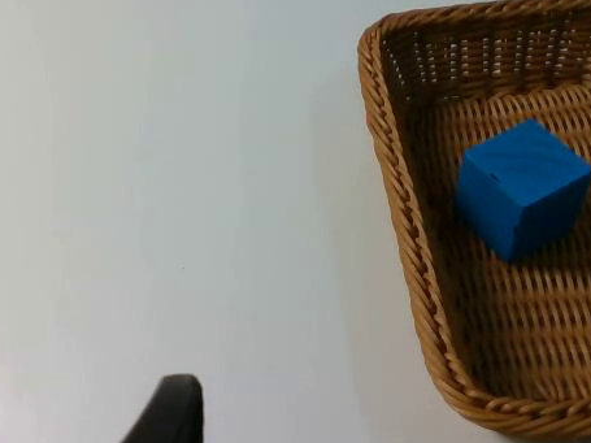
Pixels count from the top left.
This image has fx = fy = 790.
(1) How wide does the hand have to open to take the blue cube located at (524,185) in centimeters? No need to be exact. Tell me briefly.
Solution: Close to 7 centimeters.
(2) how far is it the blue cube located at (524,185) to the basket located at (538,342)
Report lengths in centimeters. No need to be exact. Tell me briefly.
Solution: Around 8 centimeters, point to point.
